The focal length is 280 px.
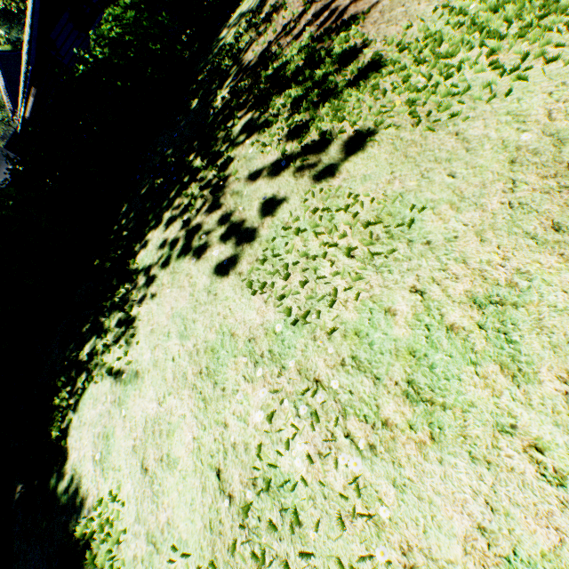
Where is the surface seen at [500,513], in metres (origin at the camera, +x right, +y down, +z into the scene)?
(1.16, 1.23, 1.53)

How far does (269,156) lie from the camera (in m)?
4.32

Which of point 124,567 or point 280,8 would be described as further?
point 280,8

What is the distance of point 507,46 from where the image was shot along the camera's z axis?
2707 millimetres

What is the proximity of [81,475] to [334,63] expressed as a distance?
6.99m

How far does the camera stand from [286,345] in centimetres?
279

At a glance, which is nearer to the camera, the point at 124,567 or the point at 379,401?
the point at 379,401

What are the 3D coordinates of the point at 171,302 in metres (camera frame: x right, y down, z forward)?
(-1.73, 0.28, 4.35)

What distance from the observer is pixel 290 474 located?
2.25 metres

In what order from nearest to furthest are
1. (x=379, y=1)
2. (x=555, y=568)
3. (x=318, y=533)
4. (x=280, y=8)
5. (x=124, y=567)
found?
1. (x=555, y=568)
2. (x=318, y=533)
3. (x=124, y=567)
4. (x=379, y=1)
5. (x=280, y=8)

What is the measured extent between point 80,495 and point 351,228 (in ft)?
16.2

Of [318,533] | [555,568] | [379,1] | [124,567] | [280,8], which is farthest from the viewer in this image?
[280,8]

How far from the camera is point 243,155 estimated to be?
480 centimetres

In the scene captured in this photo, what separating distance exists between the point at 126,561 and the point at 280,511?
201cm

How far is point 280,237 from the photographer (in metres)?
3.53

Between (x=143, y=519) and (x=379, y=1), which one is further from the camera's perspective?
(x=379, y=1)

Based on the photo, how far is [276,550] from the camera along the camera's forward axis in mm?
2105

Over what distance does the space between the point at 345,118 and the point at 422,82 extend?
3.05 feet

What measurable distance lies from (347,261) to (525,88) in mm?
2098

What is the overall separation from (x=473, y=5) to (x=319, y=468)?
15.7 feet

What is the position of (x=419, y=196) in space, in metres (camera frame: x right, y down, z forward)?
(1.25, -0.82, 2.65)

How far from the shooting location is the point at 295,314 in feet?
9.50

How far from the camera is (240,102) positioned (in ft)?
18.3
